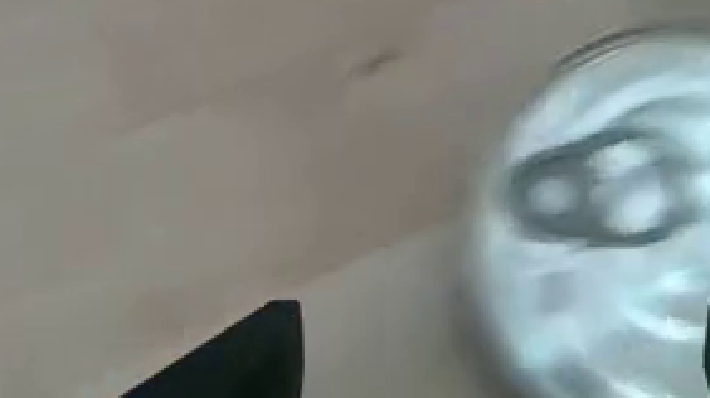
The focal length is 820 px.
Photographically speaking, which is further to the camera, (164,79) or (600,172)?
(164,79)

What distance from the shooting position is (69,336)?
17.3 cm

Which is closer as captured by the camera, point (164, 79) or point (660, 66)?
point (660, 66)

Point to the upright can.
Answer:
(703, 290)

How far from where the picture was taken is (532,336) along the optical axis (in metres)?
0.13

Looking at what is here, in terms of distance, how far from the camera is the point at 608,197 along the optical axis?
0.14m

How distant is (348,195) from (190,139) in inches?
1.46

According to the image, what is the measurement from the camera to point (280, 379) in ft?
0.31

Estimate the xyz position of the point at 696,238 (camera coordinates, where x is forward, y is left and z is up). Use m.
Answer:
(0.135, -0.059, -0.007)

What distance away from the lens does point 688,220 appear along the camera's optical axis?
0.14 m

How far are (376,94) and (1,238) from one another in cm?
8.5

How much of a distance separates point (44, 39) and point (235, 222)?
0.06 metres

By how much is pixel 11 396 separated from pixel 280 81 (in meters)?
0.09

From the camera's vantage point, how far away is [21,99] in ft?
0.61

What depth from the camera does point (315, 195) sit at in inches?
7.14

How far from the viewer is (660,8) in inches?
7.65

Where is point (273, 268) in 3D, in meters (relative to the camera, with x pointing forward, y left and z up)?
(0.177, 0.017, -0.015)
